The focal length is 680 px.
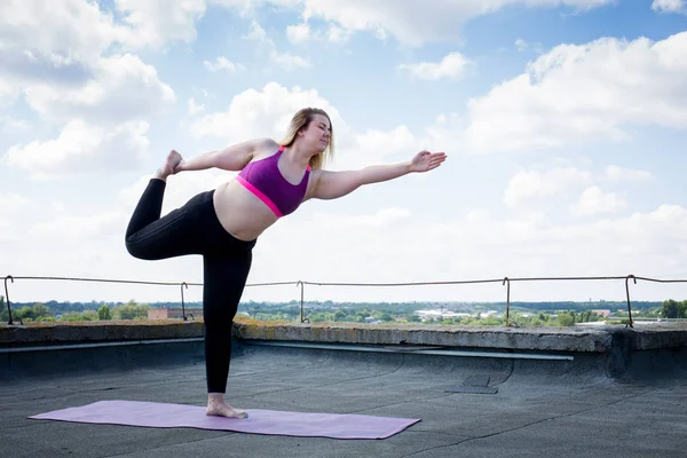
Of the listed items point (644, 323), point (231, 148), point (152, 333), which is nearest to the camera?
point (231, 148)

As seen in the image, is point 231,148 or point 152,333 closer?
point 231,148

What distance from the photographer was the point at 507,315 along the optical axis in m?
6.91

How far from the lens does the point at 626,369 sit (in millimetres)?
5902

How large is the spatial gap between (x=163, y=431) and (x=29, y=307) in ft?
13.9

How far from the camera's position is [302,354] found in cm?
784

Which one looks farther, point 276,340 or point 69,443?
point 276,340

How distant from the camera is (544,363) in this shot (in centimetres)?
600

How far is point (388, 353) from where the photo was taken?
23.1 feet

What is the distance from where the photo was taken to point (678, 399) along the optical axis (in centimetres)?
505

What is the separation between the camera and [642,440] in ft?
11.8

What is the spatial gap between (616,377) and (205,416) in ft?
11.4

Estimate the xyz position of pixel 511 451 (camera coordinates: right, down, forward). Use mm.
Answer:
(811, 1077, 3311)

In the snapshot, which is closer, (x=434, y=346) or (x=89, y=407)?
(x=89, y=407)

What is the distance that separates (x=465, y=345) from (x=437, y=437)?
2979 mm

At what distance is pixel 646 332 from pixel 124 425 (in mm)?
4495

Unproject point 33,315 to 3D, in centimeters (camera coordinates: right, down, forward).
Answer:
(-343, 96, 758)

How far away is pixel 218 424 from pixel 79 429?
0.79 meters

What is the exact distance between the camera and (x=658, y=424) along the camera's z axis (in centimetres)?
408

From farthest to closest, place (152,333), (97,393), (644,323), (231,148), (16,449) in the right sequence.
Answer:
(152,333) → (644,323) → (97,393) → (231,148) → (16,449)

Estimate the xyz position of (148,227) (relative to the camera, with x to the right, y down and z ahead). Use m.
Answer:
(-1.26, -0.01, 4.42)

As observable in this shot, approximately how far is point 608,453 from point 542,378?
8.74 feet

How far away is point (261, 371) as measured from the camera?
7164 mm
